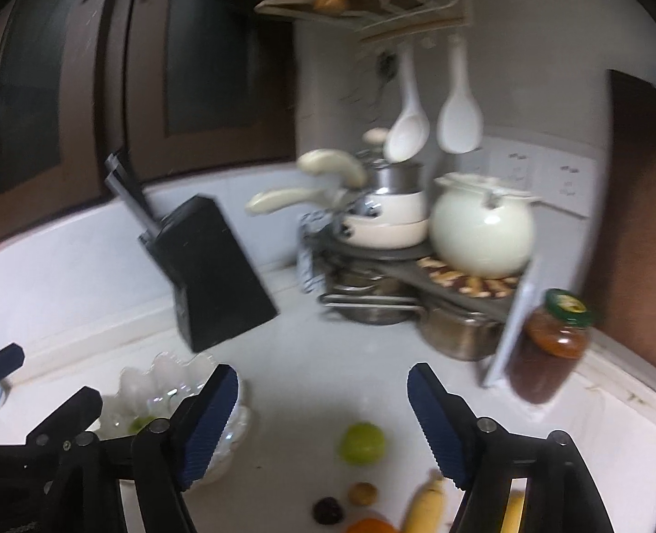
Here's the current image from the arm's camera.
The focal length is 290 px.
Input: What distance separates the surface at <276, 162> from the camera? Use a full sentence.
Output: The depth of the surface at <276, 162> is 22.9 in.
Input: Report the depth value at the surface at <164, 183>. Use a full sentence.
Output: The surface at <164, 183> sits 17.2 in from the camera.
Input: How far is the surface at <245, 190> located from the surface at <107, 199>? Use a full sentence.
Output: Going straight from the surface at <245, 190> to the surface at <107, 199> covers 10.1 in.
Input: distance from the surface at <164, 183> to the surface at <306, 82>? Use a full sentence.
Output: The distance from the surface at <164, 183> to the surface at <306, 82> is 13.7 in.
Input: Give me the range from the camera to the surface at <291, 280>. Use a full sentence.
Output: The image puts the surface at <291, 280> at a depth of 23.9 in.
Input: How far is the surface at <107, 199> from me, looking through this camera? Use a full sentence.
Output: The surface at <107, 199> appears at a camera distance of 14.6 in.
